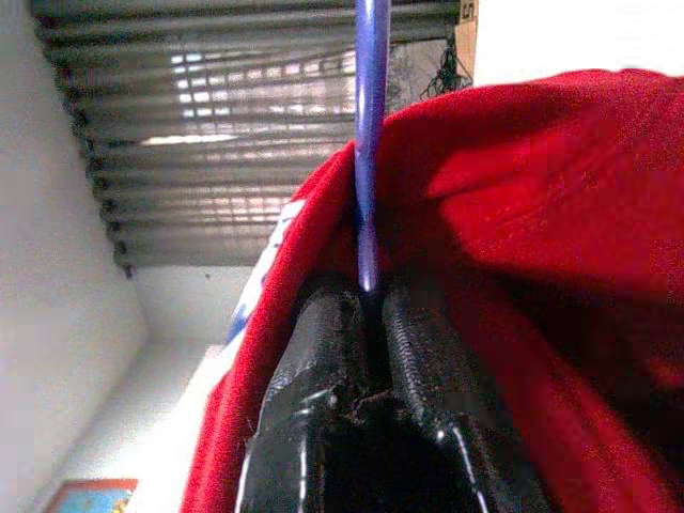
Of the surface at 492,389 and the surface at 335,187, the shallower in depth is the surface at 492,389.
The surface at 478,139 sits 3.9 in from the camera.
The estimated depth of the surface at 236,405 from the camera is 2.9 in.
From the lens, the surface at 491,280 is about 4.3 in away.
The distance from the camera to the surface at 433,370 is 2.5 in.
